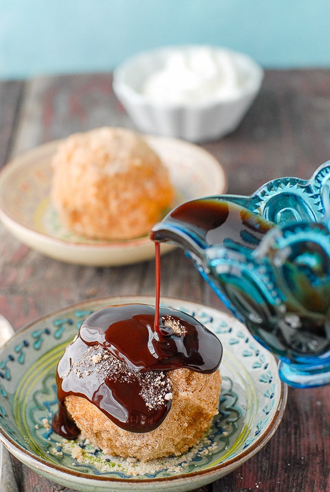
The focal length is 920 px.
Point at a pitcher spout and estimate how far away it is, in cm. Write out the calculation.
Location: (210, 227)
Opposite edges: (152, 227), (273, 226)
Size in the image = √((273 − 152)² + (227 − 226)²) = 121 px
Real size ≈ 4.7 cm
Distance from the camera = focal length × real size ÷ size in the image = 920 × 4.7 ÷ 121 = 35.7 cm
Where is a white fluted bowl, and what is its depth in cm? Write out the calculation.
Location: (186, 111)
Opposite edges: (115, 92), (252, 101)
Size in the image = √((252 − 115)² + (101 − 92)²) = 137 px
Real size ≈ 11.0 cm
Distance from the camera = focal length × real size ÷ size in the image = 920 × 11.0 ÷ 137 = 73.9 cm
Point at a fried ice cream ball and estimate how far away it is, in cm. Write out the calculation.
Location: (169, 431)
Opposite edges: (83, 437), (218, 403)
Size in the image = √((218 − 83)² + (437 − 403)²) = 139 px
Real size ≈ 6.0 cm
Distance from the camera = focal length × real size ÷ size in the image = 920 × 6.0 ÷ 139 = 39.7 cm
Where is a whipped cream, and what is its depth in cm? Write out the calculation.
Location: (195, 77)
Opposite edges: (142, 86), (240, 71)
Size in the image = √((240 − 142)² + (86 − 71)²) = 99 px
Real size ≈ 8.2 cm
Distance from the camera = focal length × real size ÷ size in the image = 920 × 8.2 ÷ 99 = 76.2 cm
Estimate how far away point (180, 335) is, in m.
0.398
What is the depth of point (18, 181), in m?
0.627
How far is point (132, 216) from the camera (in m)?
0.572
